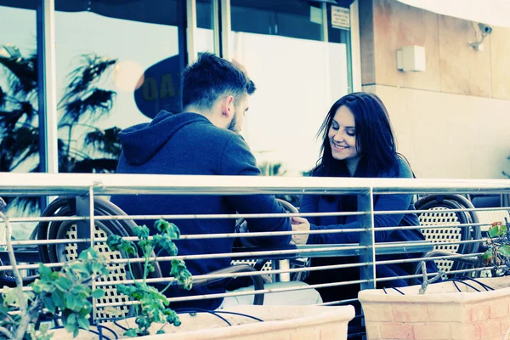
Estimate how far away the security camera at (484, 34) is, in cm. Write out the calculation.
Edge pixels: (486, 24), (475, 50)
True span ≈ 30.0 cm
Span in pixels = √((486 − 475)² + (50 − 24)²) = 28 px
Focal length ≈ 1320 px
Depth = focal length × true span ÷ span in pixels = 1320 × 30.0 ÷ 28 = 1414.3 cm
